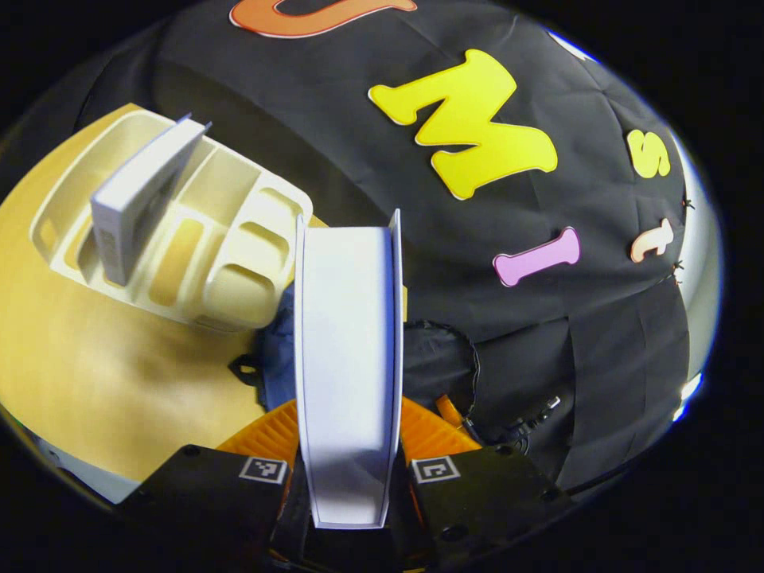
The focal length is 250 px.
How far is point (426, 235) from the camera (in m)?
0.61
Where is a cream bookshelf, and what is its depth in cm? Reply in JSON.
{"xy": [227, 239], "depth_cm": 28.4}
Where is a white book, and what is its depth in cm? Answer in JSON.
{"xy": [346, 350], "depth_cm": 9.0}
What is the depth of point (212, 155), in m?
0.26
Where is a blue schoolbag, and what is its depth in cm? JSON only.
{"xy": [278, 358], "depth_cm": 43.6}
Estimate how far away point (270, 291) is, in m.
0.33
